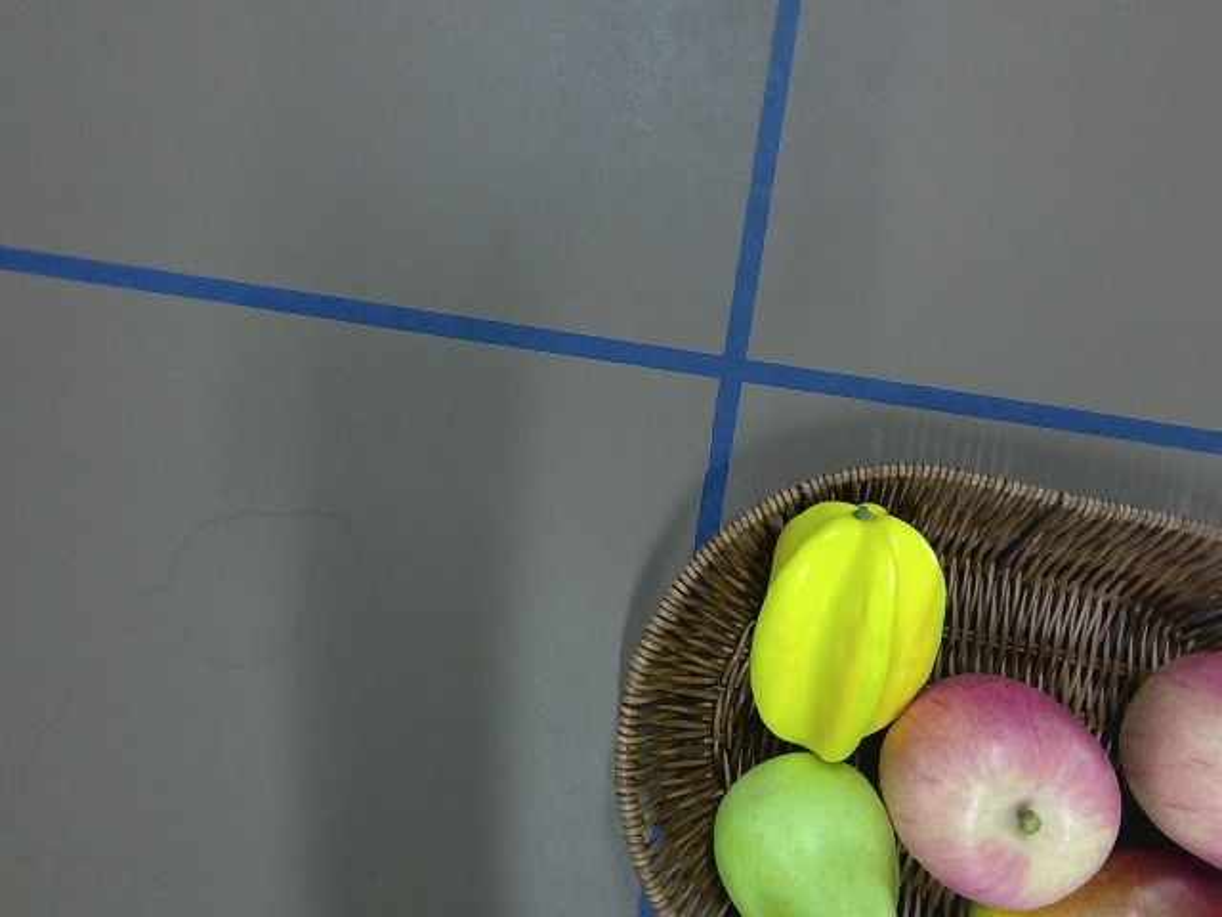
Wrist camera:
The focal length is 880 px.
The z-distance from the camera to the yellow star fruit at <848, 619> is 31.6 cm.
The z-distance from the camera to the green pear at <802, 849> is 32.8 cm.
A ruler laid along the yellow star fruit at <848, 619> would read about 10.0 cm.
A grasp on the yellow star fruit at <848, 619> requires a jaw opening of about 7.1 cm.
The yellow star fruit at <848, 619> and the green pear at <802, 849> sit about 9.0 cm from each other.
